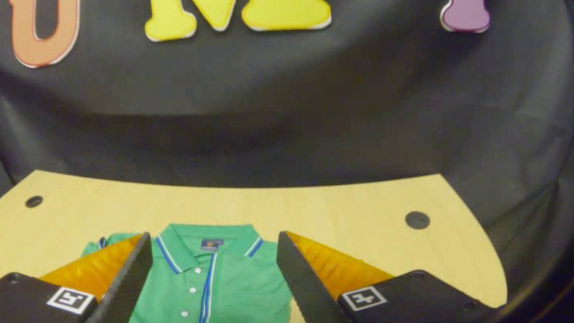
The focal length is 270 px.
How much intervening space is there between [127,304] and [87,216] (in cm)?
44.5

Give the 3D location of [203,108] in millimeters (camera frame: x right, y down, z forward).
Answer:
(-157, -114, 464)

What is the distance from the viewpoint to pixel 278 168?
556 millimetres

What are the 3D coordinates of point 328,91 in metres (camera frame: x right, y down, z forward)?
(0.079, -0.138, 0.450)

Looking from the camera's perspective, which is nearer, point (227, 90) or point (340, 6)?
point (340, 6)

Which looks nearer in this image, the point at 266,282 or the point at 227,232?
the point at 266,282

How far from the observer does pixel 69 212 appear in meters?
0.386

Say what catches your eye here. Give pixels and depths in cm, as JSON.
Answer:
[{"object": "wooden table", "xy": [364, 215], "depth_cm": 47.1}]

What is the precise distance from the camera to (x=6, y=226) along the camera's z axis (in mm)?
286

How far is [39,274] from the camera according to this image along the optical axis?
24.0 centimetres

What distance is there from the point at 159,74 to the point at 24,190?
0.505 meters

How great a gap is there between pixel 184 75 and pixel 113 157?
31.6cm

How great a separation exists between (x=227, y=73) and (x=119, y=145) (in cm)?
33.3

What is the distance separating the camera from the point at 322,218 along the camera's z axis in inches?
18.30

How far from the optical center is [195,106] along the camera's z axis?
46.3 cm

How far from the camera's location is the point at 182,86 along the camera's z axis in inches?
17.26

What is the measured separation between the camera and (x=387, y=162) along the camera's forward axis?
0.550 metres
